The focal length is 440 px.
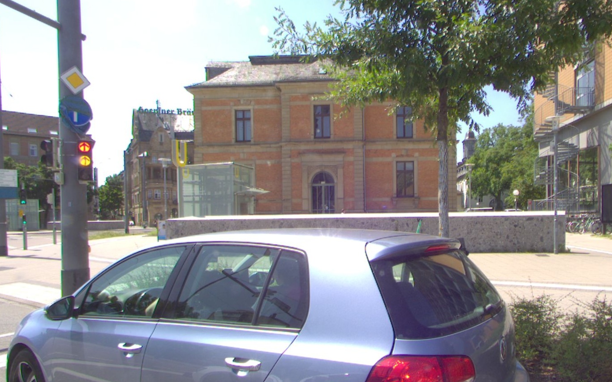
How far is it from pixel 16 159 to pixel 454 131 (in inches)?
3594

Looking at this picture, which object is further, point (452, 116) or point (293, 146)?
point (293, 146)

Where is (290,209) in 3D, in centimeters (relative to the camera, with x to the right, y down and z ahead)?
(-106, 133, 3310)

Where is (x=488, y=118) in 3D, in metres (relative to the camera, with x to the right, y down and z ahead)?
(2.28, -0.89, 5.39)

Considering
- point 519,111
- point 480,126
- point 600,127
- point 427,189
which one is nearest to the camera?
point 519,111

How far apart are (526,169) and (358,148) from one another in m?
38.0

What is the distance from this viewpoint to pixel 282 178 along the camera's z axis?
1315 inches

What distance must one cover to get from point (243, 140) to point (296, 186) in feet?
18.4

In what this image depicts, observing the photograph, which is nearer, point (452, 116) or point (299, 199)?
point (452, 116)

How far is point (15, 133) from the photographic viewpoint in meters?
80.9

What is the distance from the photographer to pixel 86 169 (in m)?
9.58

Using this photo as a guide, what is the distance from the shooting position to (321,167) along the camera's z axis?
32.8 meters

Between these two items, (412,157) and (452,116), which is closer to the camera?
(452,116)

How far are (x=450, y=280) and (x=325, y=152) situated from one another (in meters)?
30.5

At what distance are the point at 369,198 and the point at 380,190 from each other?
1024 millimetres

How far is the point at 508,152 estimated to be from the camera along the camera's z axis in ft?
250

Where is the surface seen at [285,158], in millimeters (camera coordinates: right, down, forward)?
(-1460, -2284, 33348)

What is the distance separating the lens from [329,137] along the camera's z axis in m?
39.1

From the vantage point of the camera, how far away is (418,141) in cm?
3251

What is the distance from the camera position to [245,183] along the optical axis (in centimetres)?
2648

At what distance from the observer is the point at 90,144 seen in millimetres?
9710

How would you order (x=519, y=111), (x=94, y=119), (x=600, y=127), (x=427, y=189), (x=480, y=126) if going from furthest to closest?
(x=427, y=189) > (x=600, y=127) > (x=94, y=119) > (x=480, y=126) > (x=519, y=111)

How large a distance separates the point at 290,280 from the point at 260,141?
31.7 metres
